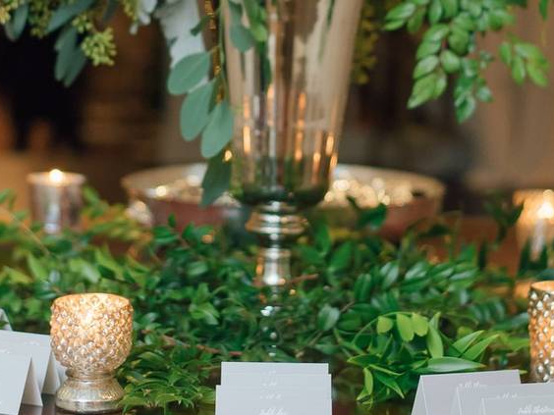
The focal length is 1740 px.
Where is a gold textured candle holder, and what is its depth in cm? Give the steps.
Pixel: (90, 349)
Edges: (88, 413), (93, 293)
Size in pixels = √((93 − 88)² + (413 − 293)²) = 120 px
Real size ≈ 9.9 cm
Depth = focal length × real size / size in pixels = 1740 × 9.9 / 120 = 143.6 cm
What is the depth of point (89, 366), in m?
1.436
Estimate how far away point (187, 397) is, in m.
1.454
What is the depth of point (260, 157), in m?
1.738
